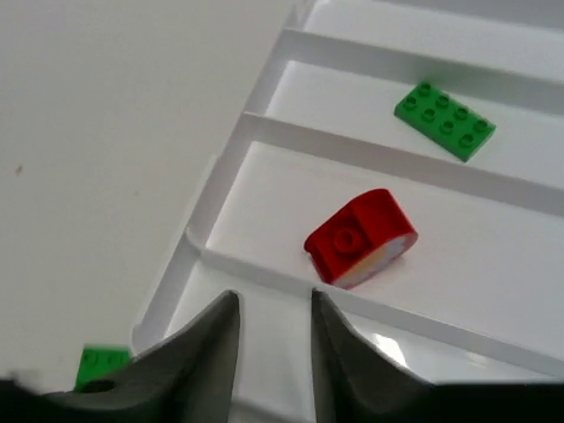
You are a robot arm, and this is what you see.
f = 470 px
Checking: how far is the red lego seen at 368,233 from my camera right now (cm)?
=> 25.5
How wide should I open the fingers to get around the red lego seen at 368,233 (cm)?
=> 5.9
